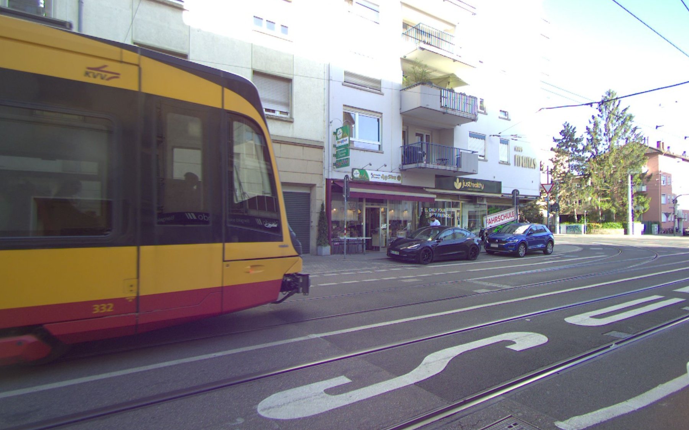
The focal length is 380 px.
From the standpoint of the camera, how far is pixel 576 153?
58.2 metres

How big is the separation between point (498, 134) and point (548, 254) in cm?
973

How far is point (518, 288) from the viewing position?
813 centimetres

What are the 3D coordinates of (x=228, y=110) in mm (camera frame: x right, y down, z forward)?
(-1429, -1230, 4611)

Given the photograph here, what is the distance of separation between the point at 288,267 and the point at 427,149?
60.7ft

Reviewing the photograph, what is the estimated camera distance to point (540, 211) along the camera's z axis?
212ft

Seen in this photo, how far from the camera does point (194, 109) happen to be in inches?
169

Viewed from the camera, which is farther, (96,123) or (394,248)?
(394,248)

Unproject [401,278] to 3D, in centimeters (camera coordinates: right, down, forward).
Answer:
(142, 155, 954)

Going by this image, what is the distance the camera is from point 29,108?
135 inches

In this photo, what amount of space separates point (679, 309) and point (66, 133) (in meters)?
10.1

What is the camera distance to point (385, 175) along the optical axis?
734 inches

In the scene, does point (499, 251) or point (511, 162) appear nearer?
point (499, 251)

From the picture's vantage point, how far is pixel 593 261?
1377cm

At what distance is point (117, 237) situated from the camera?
12.5 ft

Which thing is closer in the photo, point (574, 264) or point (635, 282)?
point (635, 282)

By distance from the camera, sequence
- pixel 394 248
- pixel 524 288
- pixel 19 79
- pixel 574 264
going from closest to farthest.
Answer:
1. pixel 19 79
2. pixel 524 288
3. pixel 574 264
4. pixel 394 248

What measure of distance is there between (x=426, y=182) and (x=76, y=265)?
18.3 m

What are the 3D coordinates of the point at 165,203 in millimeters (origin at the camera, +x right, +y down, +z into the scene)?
(-1927, -119, 4025)

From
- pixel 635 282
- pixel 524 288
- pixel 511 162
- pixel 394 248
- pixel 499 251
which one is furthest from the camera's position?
pixel 511 162

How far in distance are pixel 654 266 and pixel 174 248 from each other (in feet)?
47.5

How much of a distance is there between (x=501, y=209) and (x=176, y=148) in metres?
25.9

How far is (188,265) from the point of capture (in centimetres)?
413
